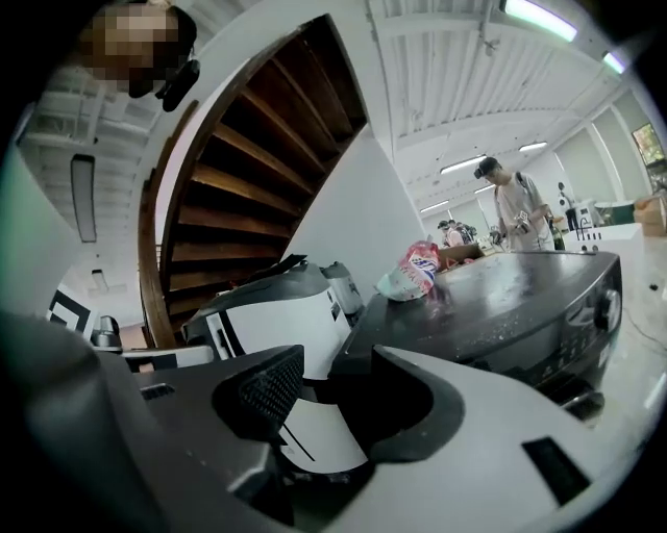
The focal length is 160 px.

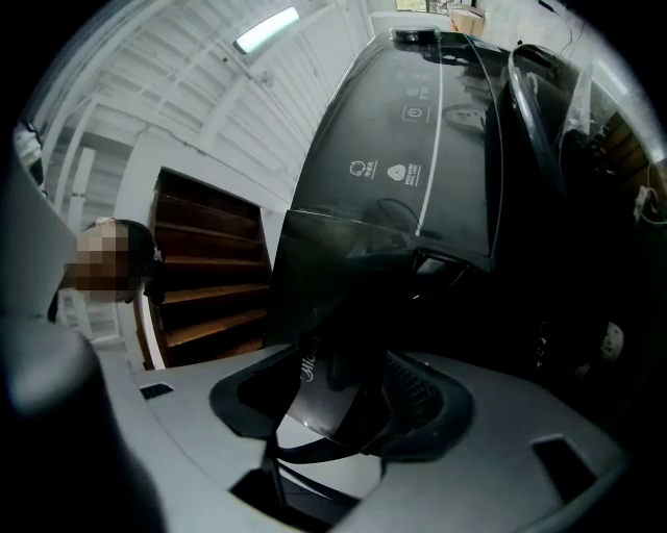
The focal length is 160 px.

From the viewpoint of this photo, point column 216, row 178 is 1192 millimetres away.
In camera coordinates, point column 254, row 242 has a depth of 1764 millimetres.
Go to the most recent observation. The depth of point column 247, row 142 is 1542 millimetres.
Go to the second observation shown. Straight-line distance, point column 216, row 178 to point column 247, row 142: 825 millimetres.
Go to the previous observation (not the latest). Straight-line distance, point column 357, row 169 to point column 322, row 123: 618 millimetres.
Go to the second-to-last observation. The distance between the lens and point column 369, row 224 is 1614 millimetres.
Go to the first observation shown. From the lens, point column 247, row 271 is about 1637 millimetres away.
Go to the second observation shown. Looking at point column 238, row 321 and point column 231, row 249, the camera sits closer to point column 238, row 321.
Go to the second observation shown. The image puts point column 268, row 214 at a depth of 1991 millimetres.
